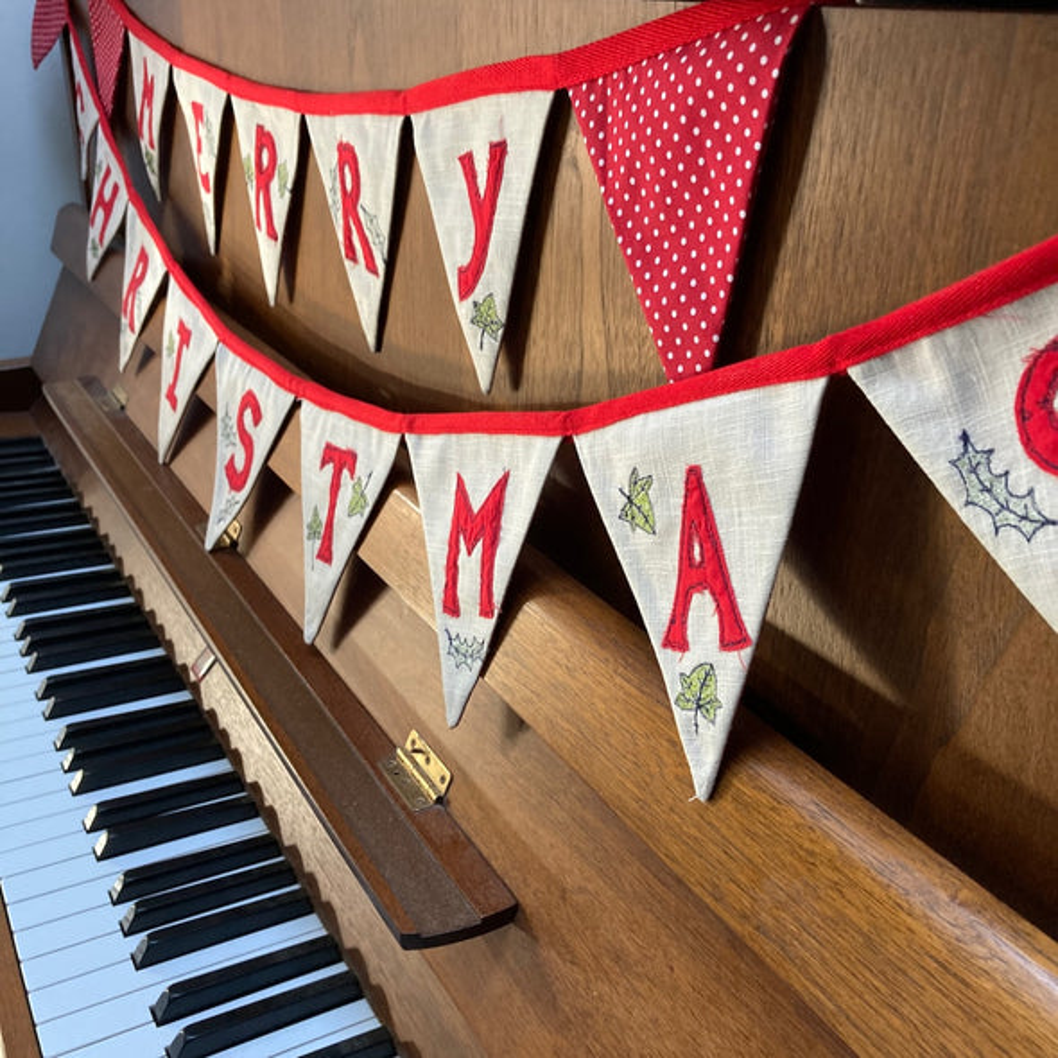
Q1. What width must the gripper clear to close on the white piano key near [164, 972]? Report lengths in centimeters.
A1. 2.6 centimeters

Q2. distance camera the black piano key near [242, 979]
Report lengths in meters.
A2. 0.758 meters

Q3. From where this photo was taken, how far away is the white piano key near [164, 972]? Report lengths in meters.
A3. 0.769 meters

